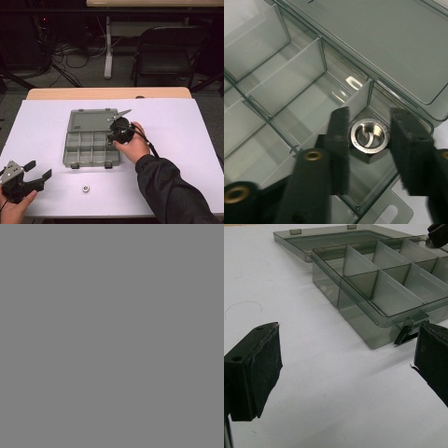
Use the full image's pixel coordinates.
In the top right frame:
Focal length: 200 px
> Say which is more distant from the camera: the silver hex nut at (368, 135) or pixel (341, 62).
pixel (341, 62)
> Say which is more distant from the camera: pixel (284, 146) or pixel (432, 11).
pixel (432, 11)
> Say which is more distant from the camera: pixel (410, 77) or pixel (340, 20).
pixel (340, 20)
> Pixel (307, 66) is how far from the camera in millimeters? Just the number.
154
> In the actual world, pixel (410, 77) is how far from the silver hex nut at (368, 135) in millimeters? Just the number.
84
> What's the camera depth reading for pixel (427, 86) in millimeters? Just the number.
166
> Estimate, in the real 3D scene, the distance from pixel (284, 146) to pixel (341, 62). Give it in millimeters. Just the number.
86
